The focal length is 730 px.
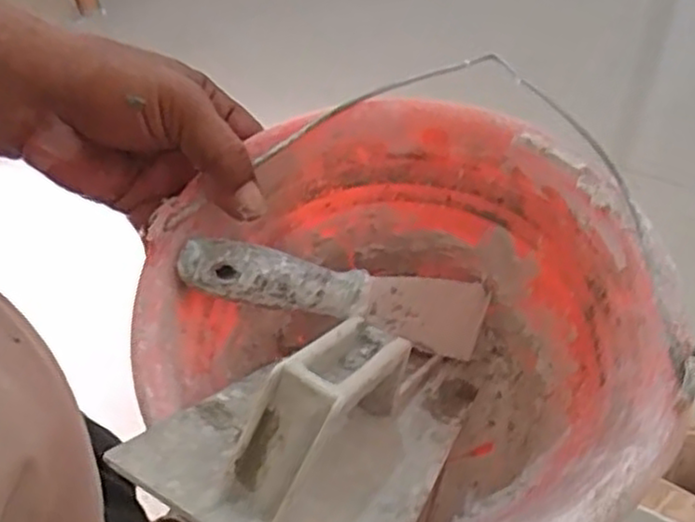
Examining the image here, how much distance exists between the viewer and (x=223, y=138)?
0.347 m

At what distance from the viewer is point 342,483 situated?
316 millimetres

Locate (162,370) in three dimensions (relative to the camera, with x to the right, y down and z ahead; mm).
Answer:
(-84, 50, 332)

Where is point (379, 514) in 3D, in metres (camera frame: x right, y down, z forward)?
(0.013, 0.104, 0.301)

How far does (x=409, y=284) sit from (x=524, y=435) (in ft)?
0.409

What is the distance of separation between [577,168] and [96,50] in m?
0.235

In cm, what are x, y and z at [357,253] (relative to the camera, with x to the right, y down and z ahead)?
(0.6, -0.5, 46.2)

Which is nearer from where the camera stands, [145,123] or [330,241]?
[145,123]

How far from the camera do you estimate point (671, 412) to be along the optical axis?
0.299 meters

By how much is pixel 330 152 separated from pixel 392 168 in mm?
37

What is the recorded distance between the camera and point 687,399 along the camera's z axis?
0.297 metres

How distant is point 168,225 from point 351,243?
0.132 metres

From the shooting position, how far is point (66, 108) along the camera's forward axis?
1.102ft

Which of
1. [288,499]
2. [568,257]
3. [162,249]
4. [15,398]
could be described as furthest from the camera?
[568,257]

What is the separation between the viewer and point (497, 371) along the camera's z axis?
0.472 meters

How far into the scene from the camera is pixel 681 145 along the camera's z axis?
1.881 m

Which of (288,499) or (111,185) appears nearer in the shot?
(288,499)

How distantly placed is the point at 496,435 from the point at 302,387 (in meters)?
0.224

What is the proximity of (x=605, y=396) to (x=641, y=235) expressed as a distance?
3.24 inches

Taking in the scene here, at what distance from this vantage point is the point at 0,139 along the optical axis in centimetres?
34.8

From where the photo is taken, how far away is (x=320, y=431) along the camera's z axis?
268 millimetres

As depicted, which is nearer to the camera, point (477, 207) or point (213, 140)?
point (213, 140)

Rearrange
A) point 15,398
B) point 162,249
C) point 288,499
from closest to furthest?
1. point 288,499
2. point 15,398
3. point 162,249
